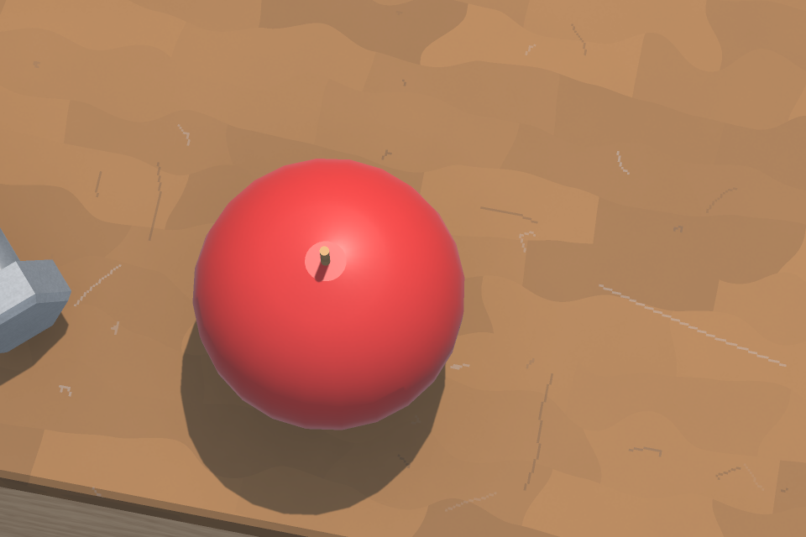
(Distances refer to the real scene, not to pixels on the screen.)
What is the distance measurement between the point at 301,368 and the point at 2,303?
0.095 m

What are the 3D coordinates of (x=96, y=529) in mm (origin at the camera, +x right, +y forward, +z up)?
(-202, 1219, -172)

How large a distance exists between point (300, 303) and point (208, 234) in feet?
0.138

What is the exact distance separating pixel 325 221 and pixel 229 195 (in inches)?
3.22

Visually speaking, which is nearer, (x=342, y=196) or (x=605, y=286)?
(x=342, y=196)

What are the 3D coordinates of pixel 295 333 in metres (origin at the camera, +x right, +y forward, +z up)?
(-0.029, 0.490, -0.017)

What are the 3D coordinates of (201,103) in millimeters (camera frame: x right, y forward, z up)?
(-63, 577, 51)

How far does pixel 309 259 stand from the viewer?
19.34 inches

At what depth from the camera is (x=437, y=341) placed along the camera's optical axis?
19.91 inches

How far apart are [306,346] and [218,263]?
35 mm

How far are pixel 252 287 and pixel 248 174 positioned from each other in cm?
8.5

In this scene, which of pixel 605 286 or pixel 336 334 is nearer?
pixel 336 334

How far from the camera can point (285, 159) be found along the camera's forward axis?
0.573 m

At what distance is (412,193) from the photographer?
515 mm

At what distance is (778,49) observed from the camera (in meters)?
0.584

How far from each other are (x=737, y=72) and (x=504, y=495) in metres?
0.153

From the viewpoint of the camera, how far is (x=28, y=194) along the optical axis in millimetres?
569

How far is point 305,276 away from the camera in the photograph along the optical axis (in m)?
0.490

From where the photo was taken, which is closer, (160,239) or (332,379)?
(332,379)

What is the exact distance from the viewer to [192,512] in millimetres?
546

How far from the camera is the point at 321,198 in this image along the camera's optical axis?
1.638ft
